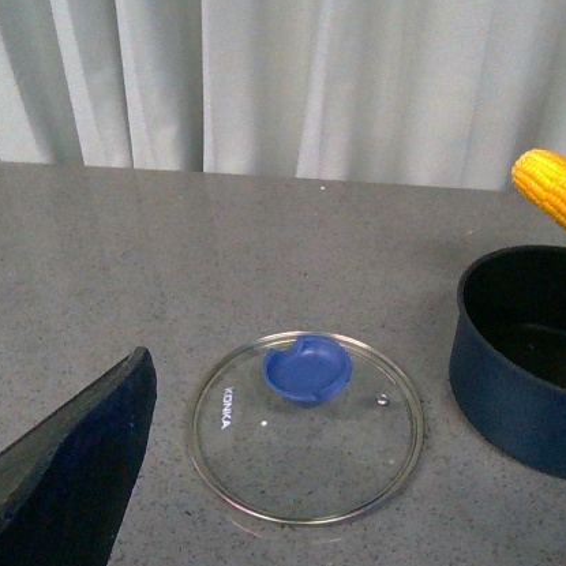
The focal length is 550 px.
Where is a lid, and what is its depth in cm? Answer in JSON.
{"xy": [304, 446], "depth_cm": 37.1}
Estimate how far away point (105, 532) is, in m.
0.08
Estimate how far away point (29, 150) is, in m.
0.76
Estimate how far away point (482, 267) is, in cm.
42.2
